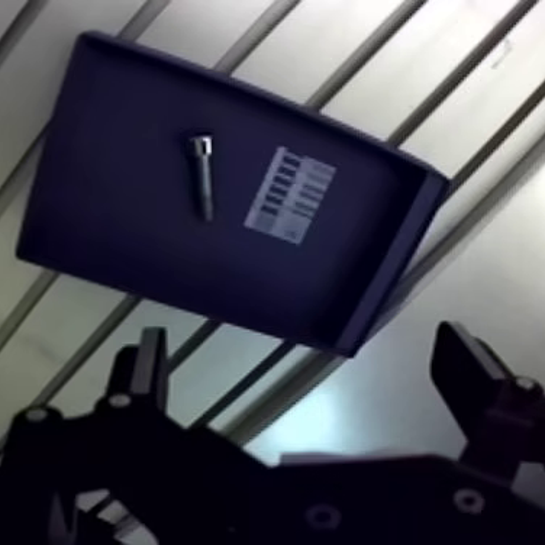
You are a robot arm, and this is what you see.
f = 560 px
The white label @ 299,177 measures 0.036 metres across.
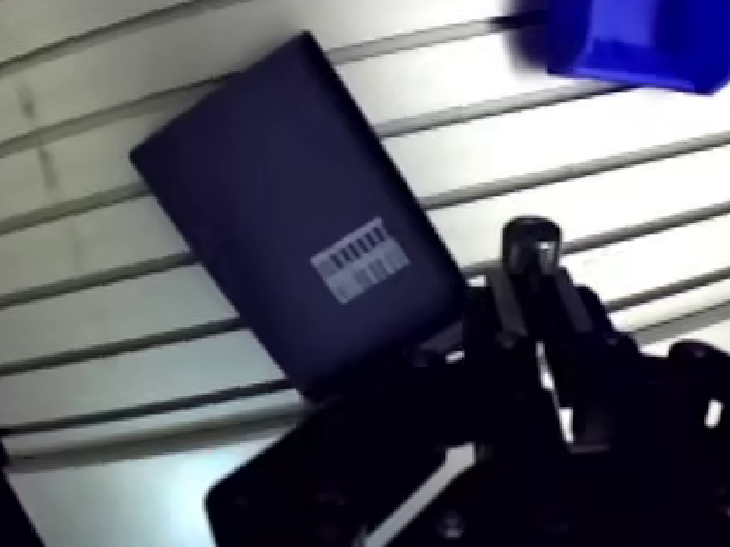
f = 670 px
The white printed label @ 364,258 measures 0.049 metres across.
